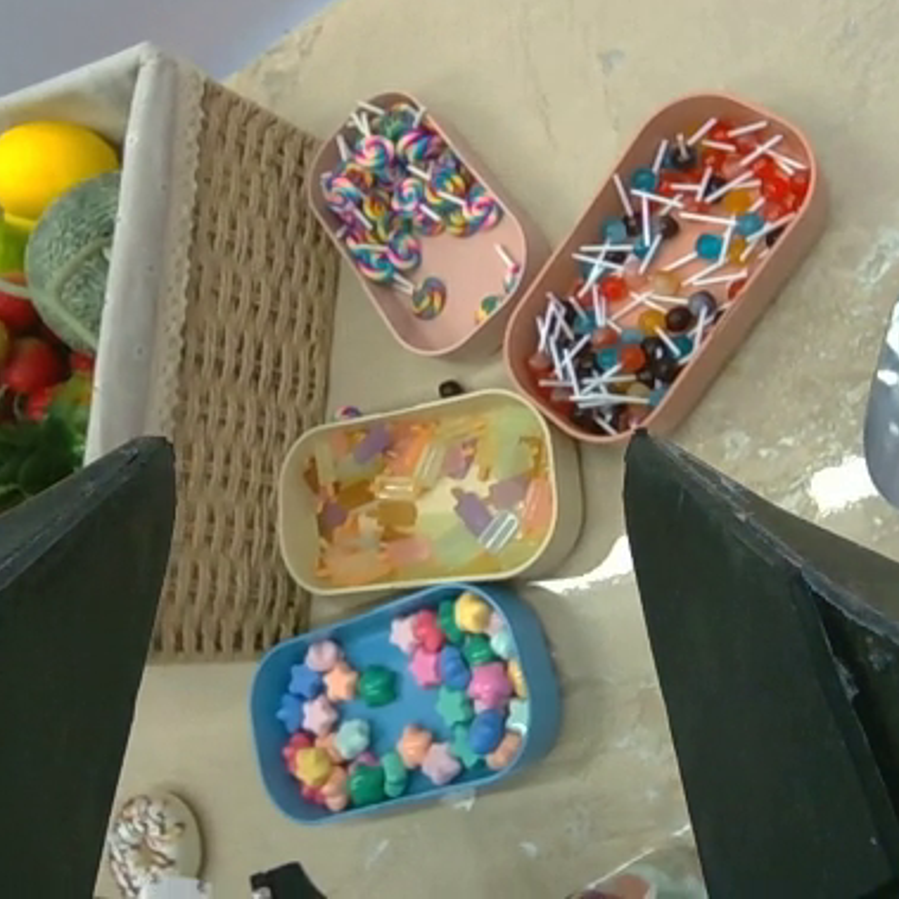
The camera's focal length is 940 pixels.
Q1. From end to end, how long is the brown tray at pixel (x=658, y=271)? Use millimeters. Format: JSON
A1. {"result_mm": 190}

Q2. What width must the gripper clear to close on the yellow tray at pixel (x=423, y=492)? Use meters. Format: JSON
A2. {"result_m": 0.102}

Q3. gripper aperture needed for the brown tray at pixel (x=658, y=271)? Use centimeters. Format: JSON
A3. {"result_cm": 10.8}

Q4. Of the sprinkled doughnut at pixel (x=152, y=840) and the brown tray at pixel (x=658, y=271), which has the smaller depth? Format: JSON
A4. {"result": "brown tray"}

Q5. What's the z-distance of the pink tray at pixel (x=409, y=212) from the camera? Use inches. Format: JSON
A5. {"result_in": 23.6}

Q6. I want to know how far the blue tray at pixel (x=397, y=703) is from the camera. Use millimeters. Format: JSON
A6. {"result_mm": 547}

